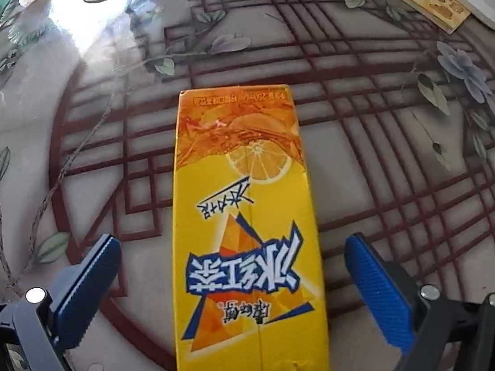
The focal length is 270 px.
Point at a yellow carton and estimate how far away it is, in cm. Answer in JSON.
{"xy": [249, 295], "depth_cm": 8.8}
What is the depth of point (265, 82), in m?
0.183
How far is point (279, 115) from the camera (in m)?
0.122
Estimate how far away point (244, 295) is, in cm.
8.8
